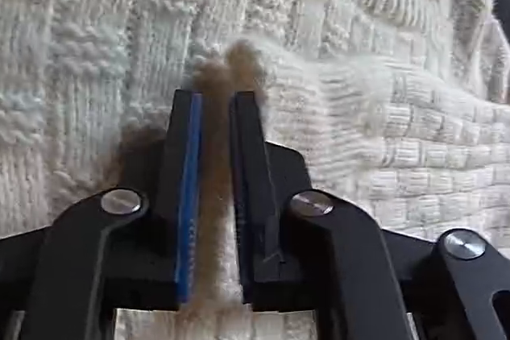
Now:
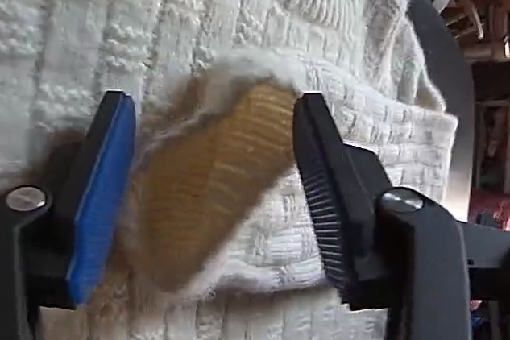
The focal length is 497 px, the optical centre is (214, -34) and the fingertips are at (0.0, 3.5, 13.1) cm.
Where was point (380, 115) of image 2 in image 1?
[470, 116]
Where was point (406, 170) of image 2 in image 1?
[497, 171]
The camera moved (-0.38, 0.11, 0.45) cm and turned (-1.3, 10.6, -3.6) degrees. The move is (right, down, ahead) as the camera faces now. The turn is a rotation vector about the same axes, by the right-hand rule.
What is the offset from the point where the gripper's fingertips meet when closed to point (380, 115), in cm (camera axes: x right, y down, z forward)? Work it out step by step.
Match in image 1: (470, 116)
Lens distortion: too large to triangulate
Depth ≈ 24.8 cm
Right of the camera ≈ 8.9 cm
Down from the camera ≈ 8.0 cm
From the fingertips = (right, down, depth) − fingertips = (8.9, 8.0, 24.8) − (0.0, 3.5, 13.1) = (8.9, 4.5, 11.7) cm
If I closed now, would that point be between the fingertips? no
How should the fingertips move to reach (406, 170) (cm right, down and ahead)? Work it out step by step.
Match in image 1: (497, 171)
Lens distortion: too large to triangulate
Depth ≈ 29.2 cm
Right of the camera ≈ 12.7 cm
Down from the camera ≈ 13.5 cm
From the fingertips = (right, down, depth) − fingertips = (12.7, 13.5, 29.2) − (0.0, 3.5, 13.1) = (12.7, 10.0, 16.1) cm
If I closed now, would that point be between the fingertips? no
